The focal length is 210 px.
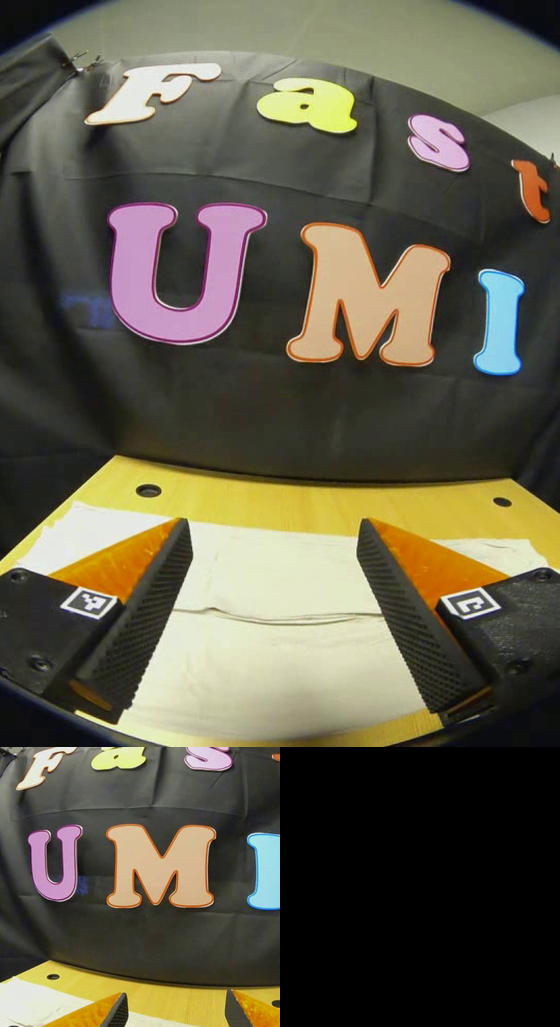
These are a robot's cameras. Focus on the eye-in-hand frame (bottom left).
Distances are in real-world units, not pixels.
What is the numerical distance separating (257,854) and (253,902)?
19.3 cm

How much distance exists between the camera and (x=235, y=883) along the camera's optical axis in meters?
0.629

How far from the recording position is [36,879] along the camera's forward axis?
0.760 m

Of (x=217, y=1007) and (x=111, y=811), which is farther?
(x=111, y=811)

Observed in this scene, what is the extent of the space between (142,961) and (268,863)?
60.6 cm

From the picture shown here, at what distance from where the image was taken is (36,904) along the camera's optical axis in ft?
2.567

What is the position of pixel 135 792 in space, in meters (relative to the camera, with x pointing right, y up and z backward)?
(-0.032, 0.410, -0.710)

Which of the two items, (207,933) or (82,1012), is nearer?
(82,1012)

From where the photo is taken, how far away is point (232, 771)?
0.651 m

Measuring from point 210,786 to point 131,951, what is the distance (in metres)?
0.766

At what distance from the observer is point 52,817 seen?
2.510 ft

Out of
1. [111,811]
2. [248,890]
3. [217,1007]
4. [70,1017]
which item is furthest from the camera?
[111,811]

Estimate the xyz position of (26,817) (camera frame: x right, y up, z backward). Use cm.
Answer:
(-53.8, 37.3, -79.3)

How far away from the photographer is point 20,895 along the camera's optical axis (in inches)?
30.71

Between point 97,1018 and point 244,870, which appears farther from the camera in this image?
point 244,870

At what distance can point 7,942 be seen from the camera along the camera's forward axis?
751mm

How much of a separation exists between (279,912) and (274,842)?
28.8cm

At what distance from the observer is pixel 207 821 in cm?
65.2

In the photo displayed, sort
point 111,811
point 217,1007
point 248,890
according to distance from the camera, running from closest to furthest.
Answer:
point 217,1007, point 248,890, point 111,811

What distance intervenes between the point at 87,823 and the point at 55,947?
59.5 cm

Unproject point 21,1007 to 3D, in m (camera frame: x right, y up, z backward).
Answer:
(-0.395, -0.394, -0.452)

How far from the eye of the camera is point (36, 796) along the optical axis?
0.799 m

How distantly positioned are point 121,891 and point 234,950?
0.454 meters
